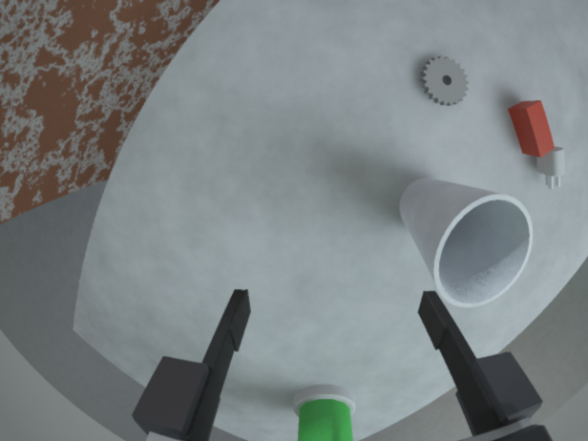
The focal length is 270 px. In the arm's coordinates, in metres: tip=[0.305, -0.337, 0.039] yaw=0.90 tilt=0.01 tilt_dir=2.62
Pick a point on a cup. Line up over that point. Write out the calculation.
Cup: at (473, 241)
Spot straight below the gripper: (327, 210)
Gap right in the picture ≈ 0.116 m
Gap up in the picture ≈ -0.005 m
Picture right, in the arm's axes = (cos(yaw), sin(yaw)) = (cos(0.90), sin(0.90)) = (0.622, 0.783)
Picture up, in the arm's axes = (-sin(yaw), cos(yaw)) = (-0.783, 0.622)
Move = gap right × picture right + gap up × picture up = 0.116 × (0.622, 0.783) + (-0.005) × (-0.783, 0.622) = (0.076, 0.088) m
New position = tip + move = (0.305, -0.337) + (0.076, 0.088) = (0.381, -0.249) m
Length of the move = √(0.076² + 0.088²) = 0.116 m
Lined up before moving (within 0.02 m)? 0.116 ≥ 0.02, so no
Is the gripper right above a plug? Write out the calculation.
Plug: at (552, 166)
Spot straight below the gripper: (327, 210)
Gap right in the picture ≈ 0.224 m
Gap up in the picture ≈ 0.065 m
Picture right, in the arm's axes = (cos(yaw), sin(yaw)) = (cos(0.90), sin(0.90)) = (0.622, 0.783)
Picture up, in the arm's axes = (-sin(yaw), cos(yaw)) = (-0.783, 0.622)
Move = gap right × picture right + gap up × picture up = 0.224 × (0.622, 0.783) + 0.065 × (-0.783, 0.622) = (0.088, 0.216) m
New position = tip + move = (0.305, -0.337) + (0.088, 0.216) = (0.393, -0.121) m
Length of the move = √(0.088² + 0.216²) = 0.233 m
Lined up (within 0.02 m)? 0.233 ≥ 0.02, so no
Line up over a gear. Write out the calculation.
Gear: at (436, 84)
Spot straight below the gripper: (327, 210)
Gap right in the picture ≈ 0.090 m
Gap up in the picture ≈ 0.118 m
Picture right, in the arm's axes = (cos(yaw), sin(yaw)) = (cos(0.90), sin(0.90)) = (0.622, 0.783)
Picture up, in the arm's axes = (-sin(yaw), cos(yaw)) = (-0.783, 0.622)
Move = gap right × picture right + gap up × picture up = 0.090 × (0.622, 0.783) + 0.118 × (-0.783, 0.622) = (-0.036, 0.144) m
New position = tip + move = (0.305, -0.337) + (-0.036, 0.144) = (0.269, -0.193) m
Length of the move = √((-0.036)² + 0.144²) = 0.148 m
Lined up before moving (within 0.02 m)? 0.148 ≥ 0.02, so no
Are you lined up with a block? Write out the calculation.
Block: at (532, 128)
Spot straight below the gripper: (327, 210)
Gap right in the picture ≈ 0.187 m
Gap up in the picture ≈ 0.096 m
Picture right, in the arm's axes = (cos(yaw), sin(yaw)) = (cos(0.90), sin(0.90)) = (0.622, 0.783)
Picture up, in the arm's axes = (-sin(yaw), cos(yaw)) = (-0.783, 0.622)
Move = gap right × picture right + gap up × picture up = 0.187 × (0.622, 0.783) + 0.096 × (-0.783, 0.622) = (0.041, 0.206) m
New position = tip + move = (0.305, -0.337) + (0.041, 0.206) = (0.346, -0.131) m
Length of the move = √(0.041² + 0.206²) = 0.210 m
Lined up (within 0.02 m)? 0.210 ≥ 0.02, so no
